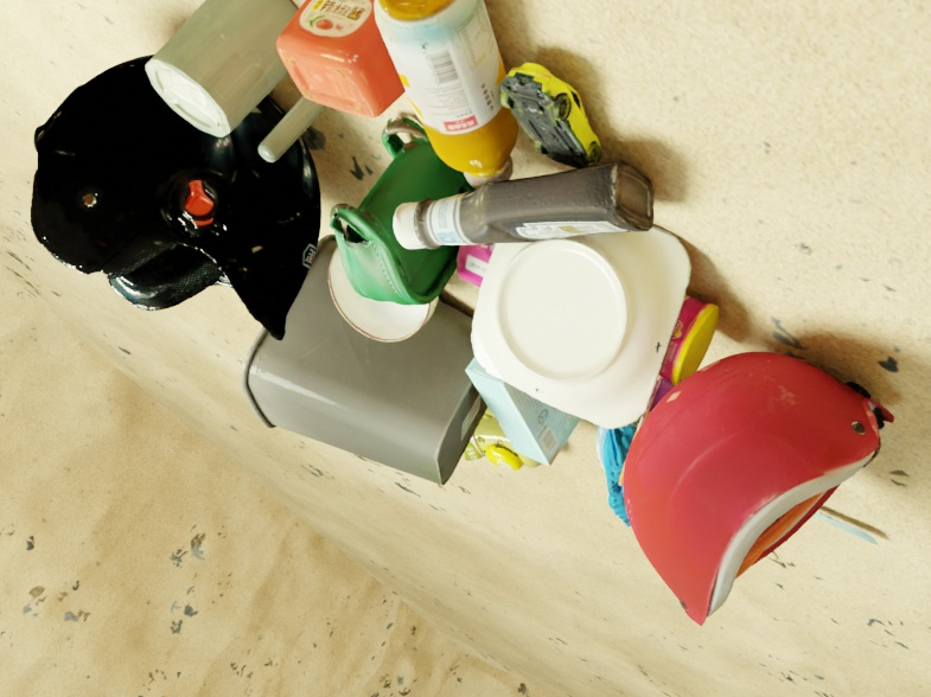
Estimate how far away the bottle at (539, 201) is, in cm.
78.6
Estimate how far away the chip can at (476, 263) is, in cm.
88.5
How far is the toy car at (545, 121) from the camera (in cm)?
74.0
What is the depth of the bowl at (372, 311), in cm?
107.7
